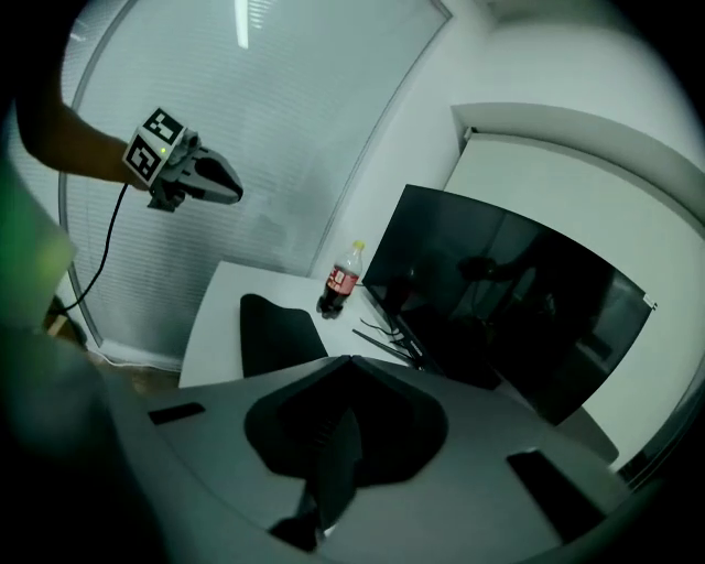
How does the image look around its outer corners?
Dark, with heavy vignetting
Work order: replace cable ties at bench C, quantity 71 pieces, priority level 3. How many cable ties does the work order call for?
71 pieces
Based on this photo, what's the distance between point (382, 339) and point (239, 281) in m? Reply in plain English.
In the real scene, point (382, 339) and point (239, 281) are separated by 0.505 m, point to point.
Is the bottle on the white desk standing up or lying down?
Standing upright
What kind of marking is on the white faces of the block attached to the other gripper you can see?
The white faces carry black, blocky square marker patterns.
